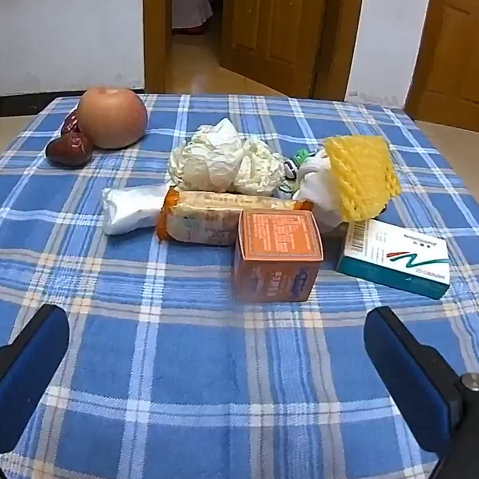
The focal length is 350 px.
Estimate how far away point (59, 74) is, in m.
1.556
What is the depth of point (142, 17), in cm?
139.8
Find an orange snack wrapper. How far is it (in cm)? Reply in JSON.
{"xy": [218, 218], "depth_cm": 23.8}
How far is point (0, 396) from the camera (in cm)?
6.0
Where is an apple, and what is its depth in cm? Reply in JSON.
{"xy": [112, 117], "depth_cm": 33.5}
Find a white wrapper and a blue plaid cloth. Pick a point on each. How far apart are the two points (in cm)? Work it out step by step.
White wrapper: at (132, 209), depth ~ 25.0 cm
Blue plaid cloth: at (167, 372), depth ~ 18.4 cm
Difference across the image ~ 9.8 cm
Depth difference = 25.0 - 18.4 = 6.6 cm
Total distance = sqrt(difference across the image**2 + depth difference**2) = sqrt(9.8**2 + 6.6**2) = 11.8 cm
